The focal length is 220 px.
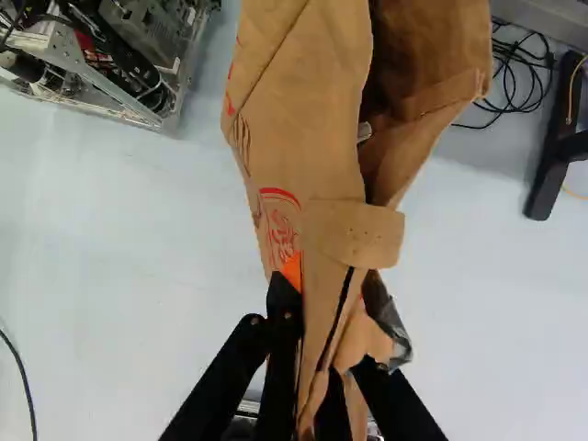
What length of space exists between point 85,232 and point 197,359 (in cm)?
56.5

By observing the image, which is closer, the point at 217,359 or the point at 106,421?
the point at 217,359

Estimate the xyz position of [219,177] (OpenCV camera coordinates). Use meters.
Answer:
(-0.271, -0.169, 0.709)

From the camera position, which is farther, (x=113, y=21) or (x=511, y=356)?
(x=511, y=356)

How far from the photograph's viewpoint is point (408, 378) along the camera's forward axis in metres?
0.728

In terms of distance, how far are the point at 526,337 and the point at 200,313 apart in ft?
3.629

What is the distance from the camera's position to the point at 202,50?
2.285 feet

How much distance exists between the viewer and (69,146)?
2.322 feet

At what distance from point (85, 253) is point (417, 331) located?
1.140m

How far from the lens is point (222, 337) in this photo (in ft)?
2.376

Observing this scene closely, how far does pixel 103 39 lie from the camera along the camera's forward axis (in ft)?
1.226

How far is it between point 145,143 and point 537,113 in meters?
1.314

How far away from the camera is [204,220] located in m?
0.713

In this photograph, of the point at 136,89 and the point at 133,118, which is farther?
the point at 133,118

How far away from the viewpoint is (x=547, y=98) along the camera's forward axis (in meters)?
0.703

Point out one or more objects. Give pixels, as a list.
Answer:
- bag (316, 155)

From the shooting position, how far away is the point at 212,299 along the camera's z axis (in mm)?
721

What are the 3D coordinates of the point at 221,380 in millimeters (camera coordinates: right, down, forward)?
(-35, 65, 93)
